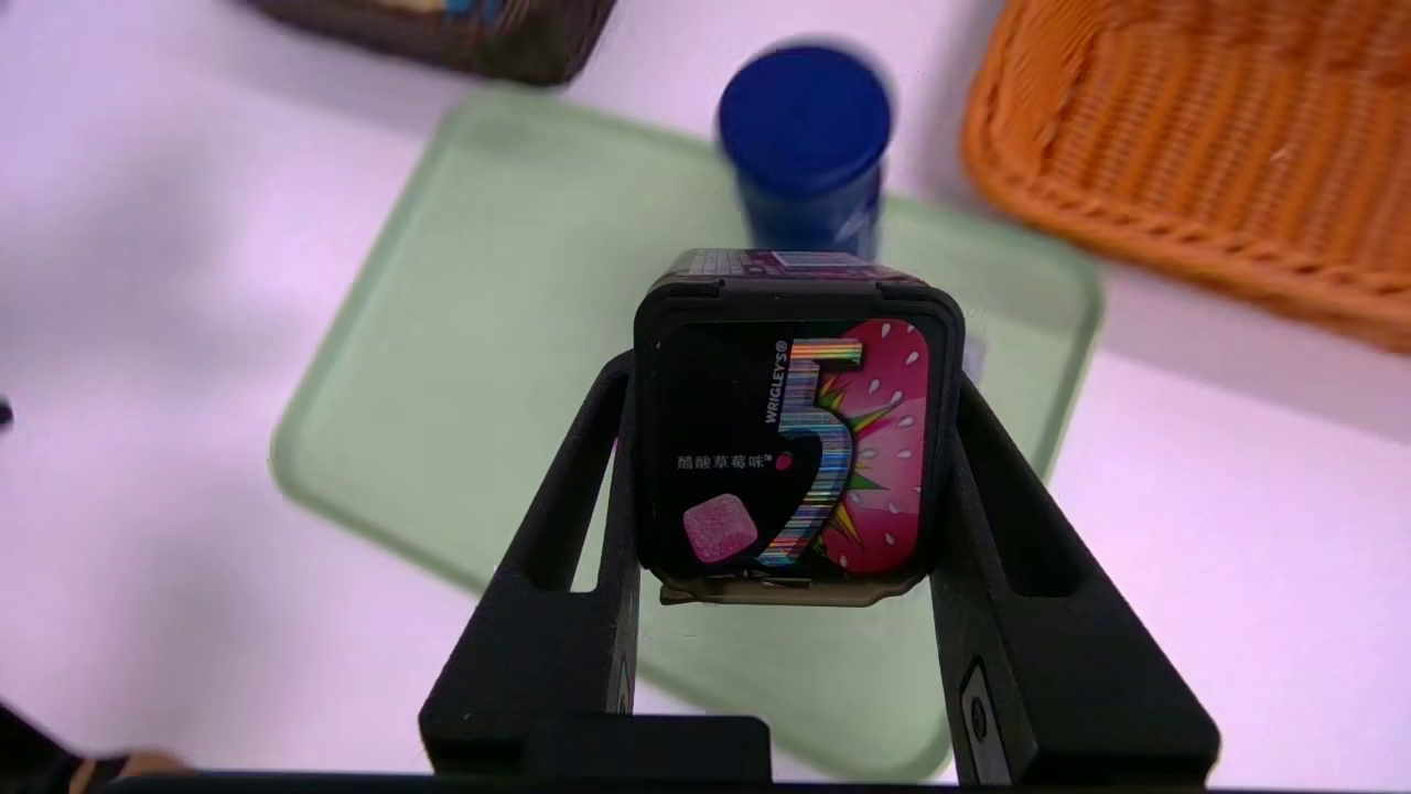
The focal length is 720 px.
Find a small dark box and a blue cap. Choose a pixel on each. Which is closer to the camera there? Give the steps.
Small dark box: pixel (797, 436), depth ~ 10.0 cm
Blue cap: pixel (805, 142), depth ~ 19.3 cm
Compare the depths: 10.0 < 19.3
Answer: small dark box
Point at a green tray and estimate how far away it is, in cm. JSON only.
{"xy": [485, 331], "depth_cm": 39.8}
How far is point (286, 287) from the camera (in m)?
0.434
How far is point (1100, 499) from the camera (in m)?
0.320
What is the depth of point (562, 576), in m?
0.096
